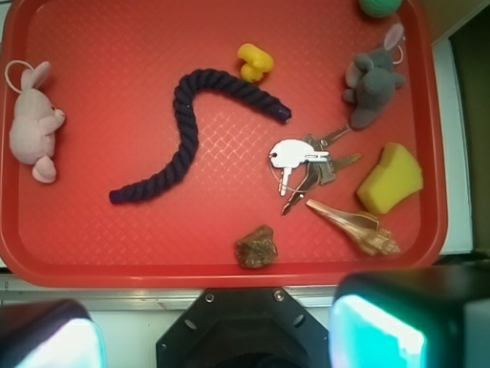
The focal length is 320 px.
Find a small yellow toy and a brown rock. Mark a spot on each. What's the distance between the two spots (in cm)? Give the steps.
Small yellow toy: pixel (255, 61), depth ≈ 27.2 cm
Brown rock: pixel (255, 248), depth ≈ 26.8 cm
Difference in the image plane ≈ 16.2 cm
Depth difference = 27.2 - 26.8 = 0.4 cm
Straight-line distance = √(difference in the image plane² + depth difference²) = √(16.2² + 0.4²) = 16.2 cm
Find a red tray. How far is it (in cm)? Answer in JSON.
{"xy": [120, 249], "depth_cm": 27.9}
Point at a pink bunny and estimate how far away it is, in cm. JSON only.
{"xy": [33, 127], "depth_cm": 26.2}
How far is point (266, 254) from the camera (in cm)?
26.8
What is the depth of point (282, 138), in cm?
28.6
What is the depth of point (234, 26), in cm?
29.3
